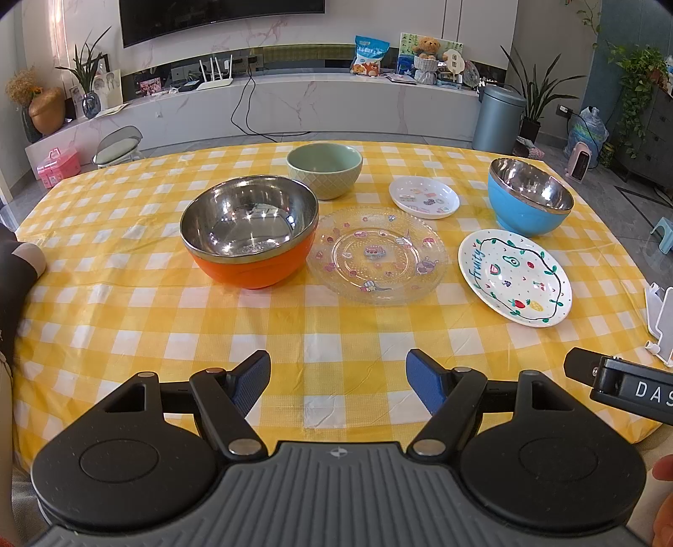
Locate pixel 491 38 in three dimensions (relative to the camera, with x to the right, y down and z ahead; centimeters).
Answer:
(96.2, -151.5, 133.9)

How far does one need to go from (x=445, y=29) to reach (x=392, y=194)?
1769 millimetres

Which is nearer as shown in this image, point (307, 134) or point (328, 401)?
point (328, 401)

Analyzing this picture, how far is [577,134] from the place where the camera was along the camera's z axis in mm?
1565

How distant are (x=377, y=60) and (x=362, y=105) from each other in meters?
0.331

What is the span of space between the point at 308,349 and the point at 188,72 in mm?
2006

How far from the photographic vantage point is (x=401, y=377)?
24.0 centimetres

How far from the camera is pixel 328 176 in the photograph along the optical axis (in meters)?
0.354

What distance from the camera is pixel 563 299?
28.4 cm

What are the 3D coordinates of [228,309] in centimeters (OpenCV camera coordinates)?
(-10.2, 2.6, 28.1)

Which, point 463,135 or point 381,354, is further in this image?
point 463,135

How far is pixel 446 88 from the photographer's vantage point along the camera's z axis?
4.761ft

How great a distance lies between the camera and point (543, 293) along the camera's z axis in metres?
0.297

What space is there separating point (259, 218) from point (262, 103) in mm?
1499

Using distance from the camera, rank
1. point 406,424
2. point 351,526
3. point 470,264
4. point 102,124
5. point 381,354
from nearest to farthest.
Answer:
point 351,526 < point 406,424 < point 381,354 < point 470,264 < point 102,124

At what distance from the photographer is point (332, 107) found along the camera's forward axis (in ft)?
4.952

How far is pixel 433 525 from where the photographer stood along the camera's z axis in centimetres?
3.8

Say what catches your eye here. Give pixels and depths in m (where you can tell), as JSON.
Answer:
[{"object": "orange steel-lined bowl", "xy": [248, 229], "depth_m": 0.301}, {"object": "white phone stand", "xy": [661, 324]}, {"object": "sleeve", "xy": [13, 269]}, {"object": "yellow checked tablecloth", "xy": [294, 336], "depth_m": 0.264}, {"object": "marble TV bench", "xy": [294, 105], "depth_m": 1.488}, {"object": "clear glass plate", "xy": [377, 256]}]
